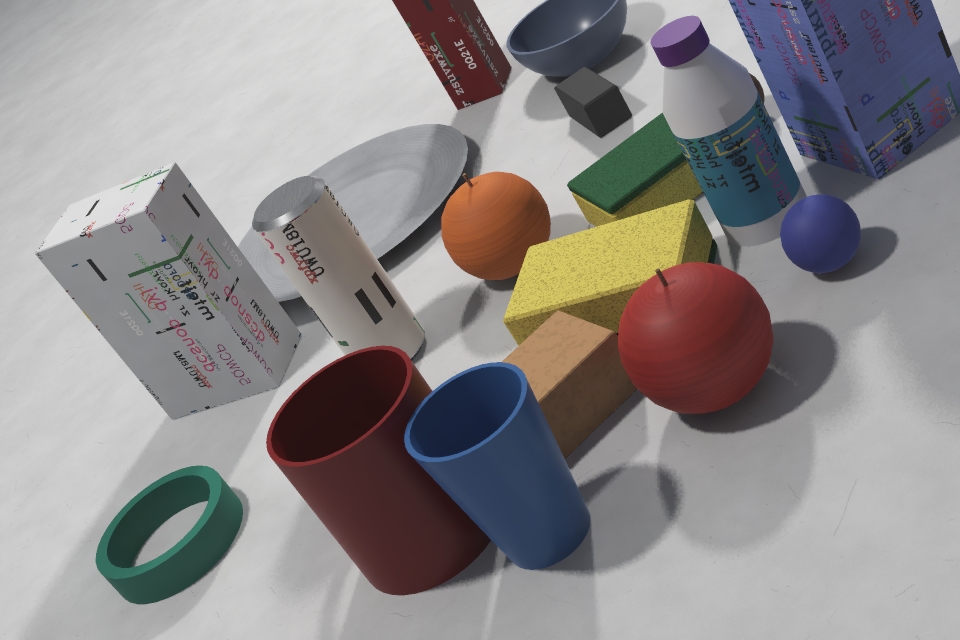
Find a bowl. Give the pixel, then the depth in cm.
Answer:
[562, 26], 120.5 cm

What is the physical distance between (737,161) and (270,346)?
14.44 inches

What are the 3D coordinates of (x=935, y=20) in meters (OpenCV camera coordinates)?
(0.258, -0.170, 0.821)

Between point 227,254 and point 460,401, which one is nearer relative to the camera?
point 460,401

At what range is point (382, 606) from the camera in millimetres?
764

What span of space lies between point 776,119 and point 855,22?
0.157 meters

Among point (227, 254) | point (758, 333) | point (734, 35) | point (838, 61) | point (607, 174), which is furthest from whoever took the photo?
point (734, 35)

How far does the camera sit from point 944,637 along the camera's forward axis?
1.881 ft

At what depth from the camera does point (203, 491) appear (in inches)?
36.64

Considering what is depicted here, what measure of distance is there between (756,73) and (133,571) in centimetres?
53.5

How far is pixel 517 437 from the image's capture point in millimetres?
678

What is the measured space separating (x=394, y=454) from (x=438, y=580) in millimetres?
81

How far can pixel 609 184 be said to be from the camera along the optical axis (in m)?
0.923

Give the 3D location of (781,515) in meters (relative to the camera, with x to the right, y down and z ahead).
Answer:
(0.139, 0.090, 0.670)

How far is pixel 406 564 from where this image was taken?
74.6 cm

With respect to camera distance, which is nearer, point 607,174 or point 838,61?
point 838,61

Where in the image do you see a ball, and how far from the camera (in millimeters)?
[820, 233], 767 millimeters

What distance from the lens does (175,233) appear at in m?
0.952

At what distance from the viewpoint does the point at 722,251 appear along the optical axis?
0.863 metres
